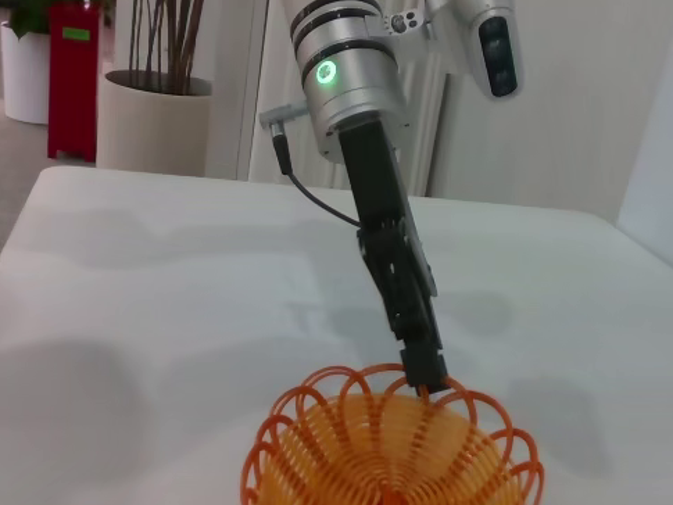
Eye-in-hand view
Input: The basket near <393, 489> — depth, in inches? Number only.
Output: 15.8
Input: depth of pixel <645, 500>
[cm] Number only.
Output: 44.4
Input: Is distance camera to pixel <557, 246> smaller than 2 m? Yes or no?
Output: yes
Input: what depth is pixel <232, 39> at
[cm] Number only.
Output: 192.2
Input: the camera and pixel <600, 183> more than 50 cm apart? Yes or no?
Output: yes
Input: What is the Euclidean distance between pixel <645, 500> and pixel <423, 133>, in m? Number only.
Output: 1.526
